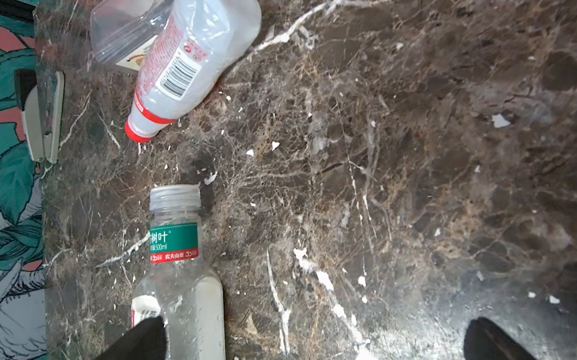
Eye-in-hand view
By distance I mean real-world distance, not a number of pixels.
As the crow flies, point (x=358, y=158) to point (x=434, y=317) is 3.7 in.
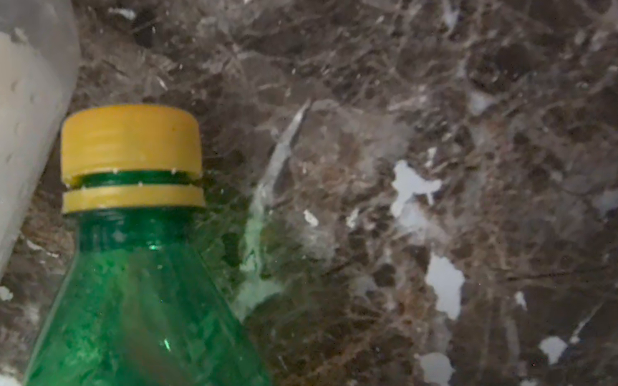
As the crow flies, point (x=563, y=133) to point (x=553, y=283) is 1.3 in.
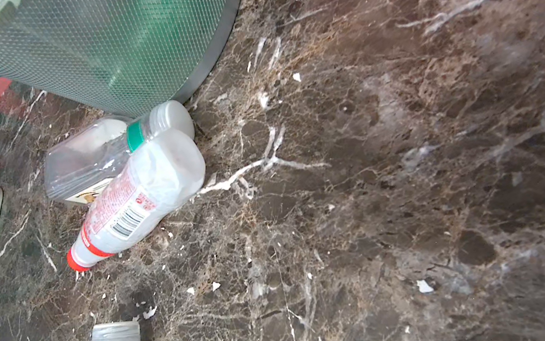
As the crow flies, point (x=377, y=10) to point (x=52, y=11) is 8.2 in.
